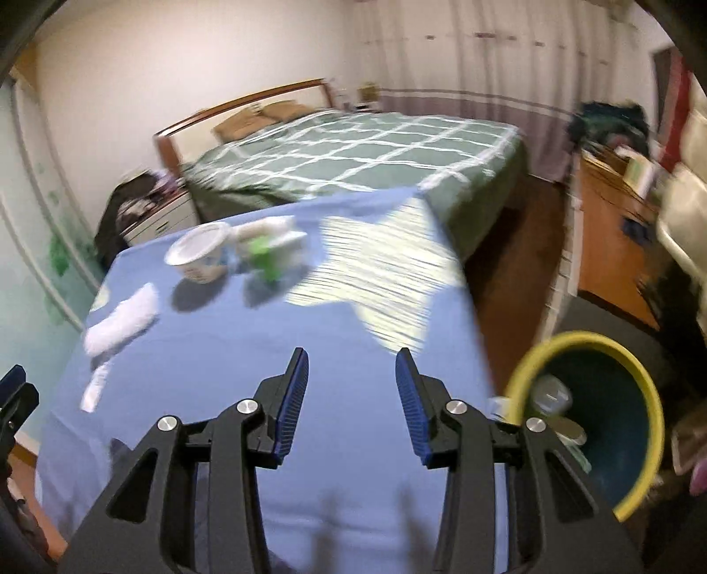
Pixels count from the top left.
Question: Depth of the spot at pixel (297,79) from the viewer?
Answer: 2.25 metres

Question: For this image, is the spot at pixel (374,64) less than 1 metre away from the camera?
Answer: no

Question: How far does the camera sit from the spot at pixel (133,358)?
Answer: 0.26 metres

Question: Is the spot at pixel (412,62) located more distant from the camera compared to the spot at pixel (244,423)?
Answer: yes

Question: how far between the spot at pixel (374,64) and the spot at pixel (134,221)
Answer: 3.11 metres

Question: How far is the spot at pixel (133,358) from the spot at pixel (244,423)?
Answer: 0.31 metres

